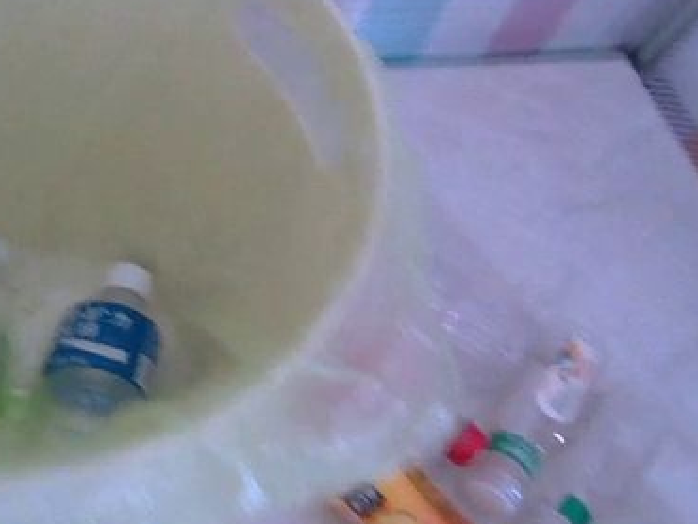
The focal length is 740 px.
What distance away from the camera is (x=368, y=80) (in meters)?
0.280

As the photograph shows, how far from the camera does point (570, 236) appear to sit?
2.337 feet

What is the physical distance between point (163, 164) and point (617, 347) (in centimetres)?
44.5

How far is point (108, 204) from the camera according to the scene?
463 millimetres

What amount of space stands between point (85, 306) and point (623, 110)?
64.7cm

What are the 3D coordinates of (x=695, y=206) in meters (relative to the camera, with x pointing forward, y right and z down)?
(0.802, 0.378, -0.061)

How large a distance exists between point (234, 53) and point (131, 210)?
0.532ft

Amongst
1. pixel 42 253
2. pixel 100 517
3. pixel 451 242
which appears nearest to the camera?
pixel 100 517

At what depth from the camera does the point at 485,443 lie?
20.61 inches

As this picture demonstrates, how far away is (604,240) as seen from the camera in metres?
0.726

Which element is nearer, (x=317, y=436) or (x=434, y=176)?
(x=317, y=436)

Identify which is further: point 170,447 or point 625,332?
point 625,332

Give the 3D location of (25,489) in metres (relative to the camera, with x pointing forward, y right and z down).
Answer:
(0.173, -0.076, 0.053)

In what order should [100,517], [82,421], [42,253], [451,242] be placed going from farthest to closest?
[451,242] > [42,253] > [82,421] > [100,517]

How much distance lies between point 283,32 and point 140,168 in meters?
0.152

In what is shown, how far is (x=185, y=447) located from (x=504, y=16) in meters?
0.694

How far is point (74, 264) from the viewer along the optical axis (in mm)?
502

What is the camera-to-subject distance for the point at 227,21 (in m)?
0.331

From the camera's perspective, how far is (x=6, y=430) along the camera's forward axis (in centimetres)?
43.5

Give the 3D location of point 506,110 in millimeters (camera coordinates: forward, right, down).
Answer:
(773, 164, -158)

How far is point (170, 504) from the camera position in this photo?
0.193 meters

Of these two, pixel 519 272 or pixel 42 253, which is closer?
pixel 42 253

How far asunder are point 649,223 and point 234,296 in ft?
1.671
